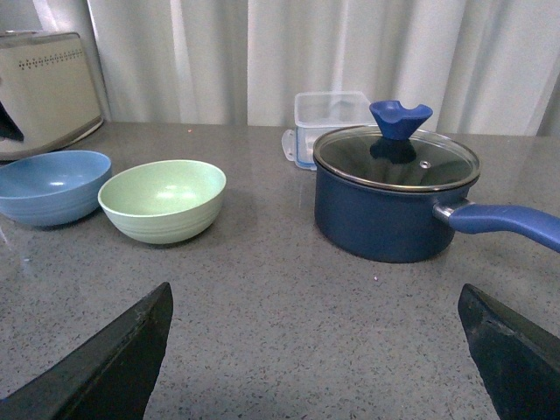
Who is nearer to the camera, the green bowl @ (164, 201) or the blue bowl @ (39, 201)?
the blue bowl

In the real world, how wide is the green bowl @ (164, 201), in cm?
around 12.8 cm

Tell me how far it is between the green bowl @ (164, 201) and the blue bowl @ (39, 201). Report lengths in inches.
around 5.2 in

